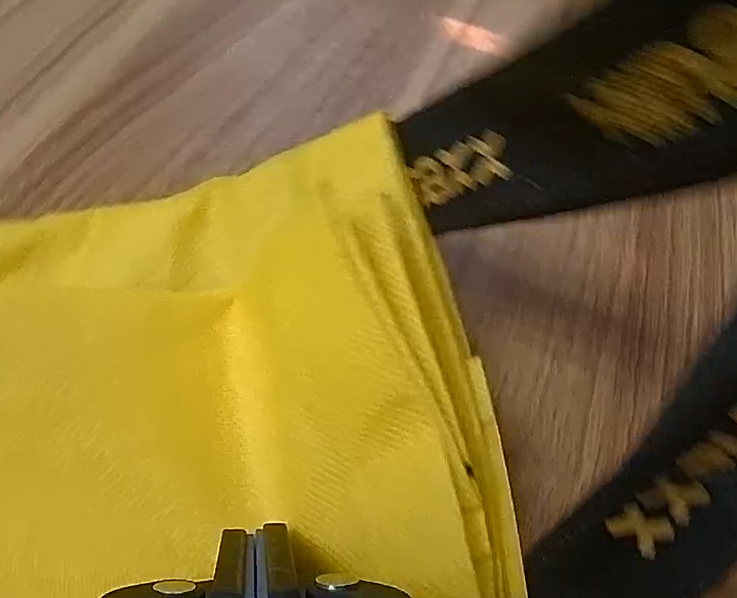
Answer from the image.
Point (318, 93) has a depth from the camera of 25 cm.
Measured from the camera, the farther of point (131, 441) and point (680, 307) is point (680, 307).
Of point (684, 230) and point (128, 359), the more distant from the viewpoint is point (684, 230).
Point (641, 221) has a depth from the camera of 22 cm.
Point (679, 306) sits 20 cm from the camera.
Straight-line distance, point (679, 306) to point (684, 230): 3 cm.
